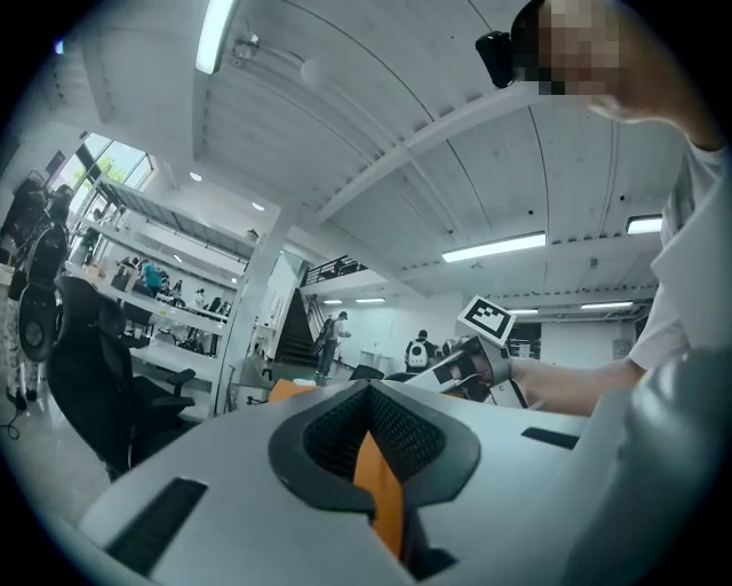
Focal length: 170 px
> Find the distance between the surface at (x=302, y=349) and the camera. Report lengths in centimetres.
492.7 cm
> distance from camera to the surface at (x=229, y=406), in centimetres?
81.0 cm
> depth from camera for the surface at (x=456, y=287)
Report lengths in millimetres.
3769 mm
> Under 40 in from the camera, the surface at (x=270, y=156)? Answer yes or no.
no
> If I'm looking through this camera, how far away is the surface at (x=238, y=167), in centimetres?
167.8 cm
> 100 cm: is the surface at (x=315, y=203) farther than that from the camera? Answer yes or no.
yes
